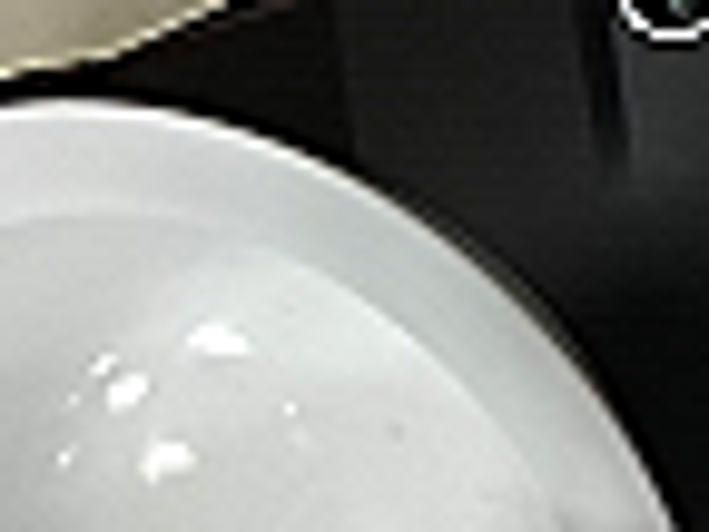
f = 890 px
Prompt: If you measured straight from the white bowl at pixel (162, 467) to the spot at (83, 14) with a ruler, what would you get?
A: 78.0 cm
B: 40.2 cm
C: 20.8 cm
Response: A: 78.0 cm

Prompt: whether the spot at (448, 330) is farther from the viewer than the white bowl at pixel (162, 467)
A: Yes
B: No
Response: B: No

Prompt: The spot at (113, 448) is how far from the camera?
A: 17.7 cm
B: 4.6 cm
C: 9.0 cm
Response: A: 17.7 cm

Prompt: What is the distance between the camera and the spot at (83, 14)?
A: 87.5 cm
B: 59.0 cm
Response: A: 87.5 cm

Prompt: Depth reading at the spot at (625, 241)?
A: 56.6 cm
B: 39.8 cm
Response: B: 39.8 cm

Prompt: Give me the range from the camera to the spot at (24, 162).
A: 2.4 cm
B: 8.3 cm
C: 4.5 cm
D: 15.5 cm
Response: D: 15.5 cm

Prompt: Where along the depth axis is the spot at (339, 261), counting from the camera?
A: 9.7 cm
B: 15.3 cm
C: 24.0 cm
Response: B: 15.3 cm

